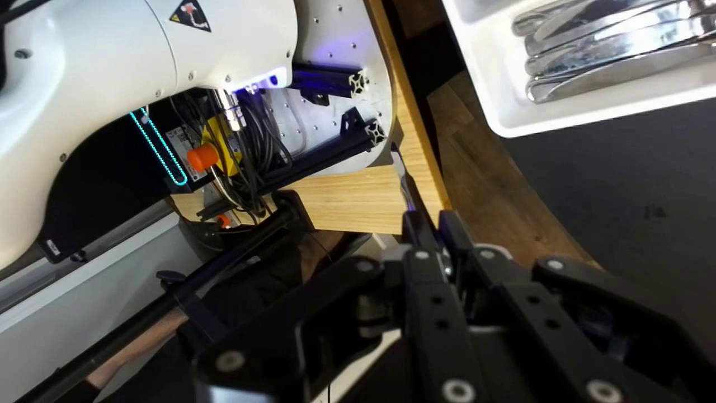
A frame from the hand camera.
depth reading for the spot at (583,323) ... 11.0 centimeters
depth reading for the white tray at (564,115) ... 32.0 centimeters
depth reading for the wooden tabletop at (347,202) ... 61.7 centimeters
